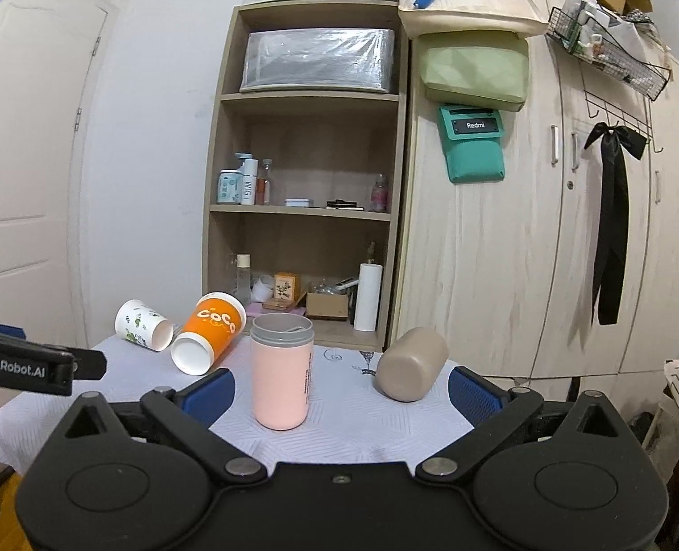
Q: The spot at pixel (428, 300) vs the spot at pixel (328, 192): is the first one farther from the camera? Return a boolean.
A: False
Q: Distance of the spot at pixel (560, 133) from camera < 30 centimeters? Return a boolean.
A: False
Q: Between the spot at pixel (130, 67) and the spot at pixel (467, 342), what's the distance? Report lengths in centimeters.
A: 170.6
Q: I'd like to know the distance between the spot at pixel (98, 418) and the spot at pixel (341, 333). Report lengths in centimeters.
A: 80.4
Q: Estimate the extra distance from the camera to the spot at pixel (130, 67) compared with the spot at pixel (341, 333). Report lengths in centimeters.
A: 20.9
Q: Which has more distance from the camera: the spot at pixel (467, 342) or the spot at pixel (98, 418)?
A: spot at pixel (467, 342)
